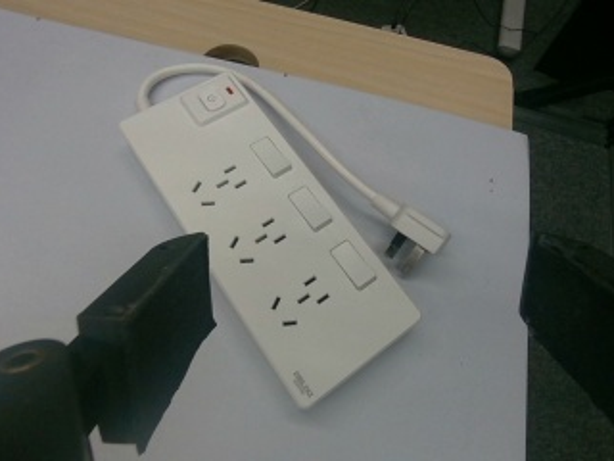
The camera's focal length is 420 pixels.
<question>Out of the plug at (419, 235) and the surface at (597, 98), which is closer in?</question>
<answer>Going with the plug at (419, 235).</answer>
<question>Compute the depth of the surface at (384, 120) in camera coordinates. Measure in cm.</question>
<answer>Somewhere near 31.6 centimeters.</answer>
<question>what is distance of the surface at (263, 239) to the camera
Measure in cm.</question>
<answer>The surface at (263, 239) sits about 24.9 centimeters away.</answer>
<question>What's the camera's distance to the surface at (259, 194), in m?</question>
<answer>It's roughly 0.259 meters from the lens.</answer>
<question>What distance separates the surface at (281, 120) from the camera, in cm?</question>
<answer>The camera is 30.7 centimeters from the surface at (281, 120).</answer>
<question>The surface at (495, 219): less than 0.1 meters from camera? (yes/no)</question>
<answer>no</answer>
